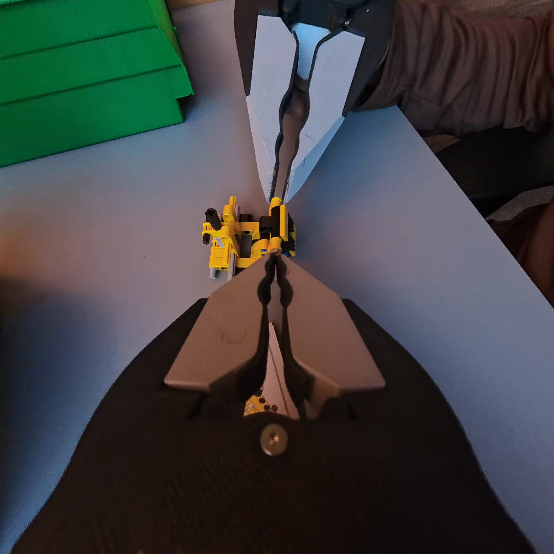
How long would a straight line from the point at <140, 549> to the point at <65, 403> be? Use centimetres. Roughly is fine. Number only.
17

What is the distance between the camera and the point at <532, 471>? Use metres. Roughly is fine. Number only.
0.14

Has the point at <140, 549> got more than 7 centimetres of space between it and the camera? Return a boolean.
false

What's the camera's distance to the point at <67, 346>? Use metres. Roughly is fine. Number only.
0.17

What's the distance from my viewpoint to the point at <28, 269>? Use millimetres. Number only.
190

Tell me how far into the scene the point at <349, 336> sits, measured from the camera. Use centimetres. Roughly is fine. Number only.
8

